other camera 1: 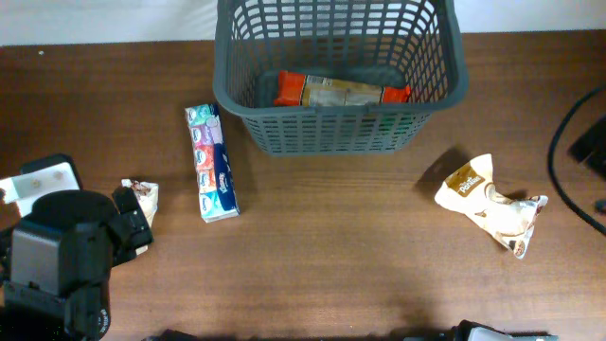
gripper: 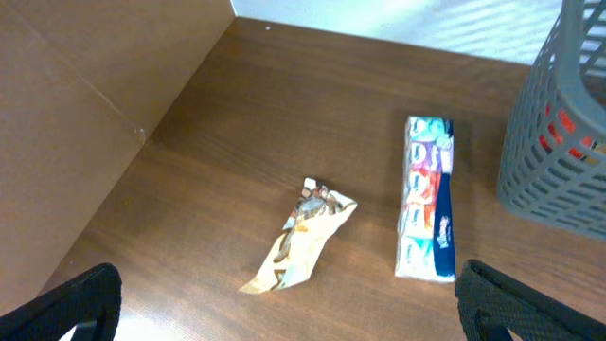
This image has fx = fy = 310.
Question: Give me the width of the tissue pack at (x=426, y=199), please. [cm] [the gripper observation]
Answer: 6.9 centimeters

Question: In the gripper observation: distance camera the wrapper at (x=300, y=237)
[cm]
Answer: 47.2 centimeters

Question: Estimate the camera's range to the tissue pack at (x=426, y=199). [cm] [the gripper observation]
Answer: 46.0 centimeters

